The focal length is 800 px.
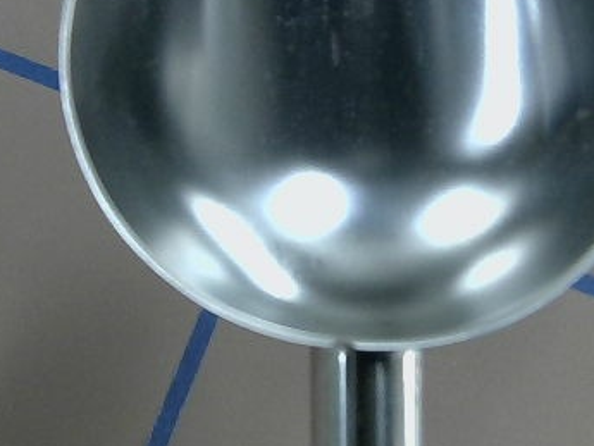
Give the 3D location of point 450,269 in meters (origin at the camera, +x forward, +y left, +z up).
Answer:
(0.138, -0.026, -0.008)

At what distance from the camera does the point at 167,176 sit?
0.141 metres

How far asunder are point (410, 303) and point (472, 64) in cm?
4.5

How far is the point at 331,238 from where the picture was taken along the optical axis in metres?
0.139

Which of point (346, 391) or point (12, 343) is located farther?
point (12, 343)

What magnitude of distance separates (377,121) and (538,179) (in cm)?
3.1

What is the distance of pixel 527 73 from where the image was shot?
145 mm

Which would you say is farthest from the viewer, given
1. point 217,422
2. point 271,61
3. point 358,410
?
point 217,422

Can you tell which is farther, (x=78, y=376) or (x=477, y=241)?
(x=78, y=376)

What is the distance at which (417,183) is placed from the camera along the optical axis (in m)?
0.141

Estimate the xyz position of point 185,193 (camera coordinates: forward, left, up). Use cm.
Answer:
(14.1, 2.0, 0.5)

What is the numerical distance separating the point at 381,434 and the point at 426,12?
0.243ft

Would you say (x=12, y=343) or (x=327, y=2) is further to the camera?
(x=12, y=343)

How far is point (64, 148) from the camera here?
39.6 centimetres

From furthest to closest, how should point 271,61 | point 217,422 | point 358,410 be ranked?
point 217,422
point 271,61
point 358,410

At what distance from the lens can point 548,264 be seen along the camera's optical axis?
13.9 centimetres

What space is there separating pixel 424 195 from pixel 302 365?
0.844ft

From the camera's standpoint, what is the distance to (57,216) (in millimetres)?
392

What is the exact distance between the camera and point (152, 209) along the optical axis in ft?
0.460

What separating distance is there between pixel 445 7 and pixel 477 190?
0.034 m

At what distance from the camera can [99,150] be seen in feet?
0.465

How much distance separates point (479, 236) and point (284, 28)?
0.051m

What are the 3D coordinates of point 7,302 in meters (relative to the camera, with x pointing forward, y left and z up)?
(0.387, 0.140, -0.038)
